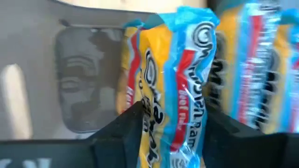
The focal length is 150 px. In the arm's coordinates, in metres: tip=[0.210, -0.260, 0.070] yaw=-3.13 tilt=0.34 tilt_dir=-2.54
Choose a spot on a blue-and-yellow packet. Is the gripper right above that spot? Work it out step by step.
Blue-and-yellow packet: pixel (179, 89)
Going straight down, the gripper lands at: (162, 109)
Offset right in the image ≈ -0.006 m (measured in the arm's xy plane; from this camera angle, the point appears right of the landing spot)
Offset up in the image ≈ 0.022 m
Image right, in the arm's axes = (cos(yaw), sin(yaw)) = (cos(-3.13), sin(-3.13)) = (-1.000, -0.012)
Image up, in the arm's axes = (-sin(yaw), cos(yaw)) = (0.012, -1.000)
Move = offset right · image right + offset up · image up = -0.006 · (-1.000, -0.012) + 0.022 · (0.012, -1.000) = (0.006, -0.022) m
Target = tip + move = (0.210, -0.260) + (0.006, -0.022) = (0.216, -0.282) m
Length of the move = √(0.006² + (-0.022)²) = 0.023 m
Lined up (within 0.02 m)? 0.023 ≥ 0.02, so no
